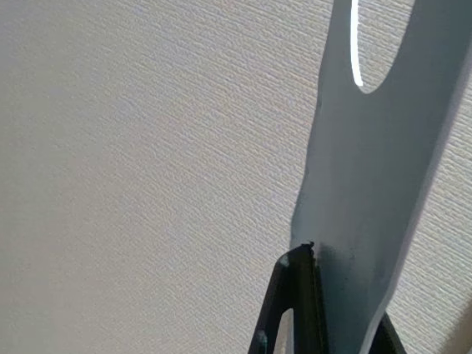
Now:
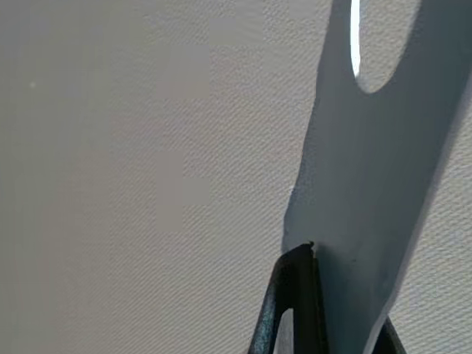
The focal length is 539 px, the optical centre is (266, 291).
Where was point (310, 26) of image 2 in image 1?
out of view
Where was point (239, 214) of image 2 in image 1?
[126, 137]
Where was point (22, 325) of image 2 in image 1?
out of view
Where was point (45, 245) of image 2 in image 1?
out of view
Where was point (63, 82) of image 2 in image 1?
out of view
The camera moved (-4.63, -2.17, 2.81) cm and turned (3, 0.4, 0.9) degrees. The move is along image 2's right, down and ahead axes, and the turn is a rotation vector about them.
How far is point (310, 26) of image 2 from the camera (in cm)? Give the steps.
Same point in image 1: out of view, so can't triangulate
Depth by eye ≈ 14.8 cm
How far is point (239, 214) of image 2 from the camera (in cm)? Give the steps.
Same point in image 1: (126, 137)
Lens distortion: small
With the camera's turn undone = (126, 137) rotated by (-3, -0.4, -0.9) degrees = (122, 169)
Shift in x = 122 - 239 = -117 px
Pixels from centre = 122 - 266 = -144 px
Depth = (focal length · move right - pixels from centre · move ahead) / shift = (539 · (-4.63) - (-144) · 2.81) / (-117) = (-2495.57 - (-404.64)) / (-117) = -2090.93 / (-117) = 17.9 cm
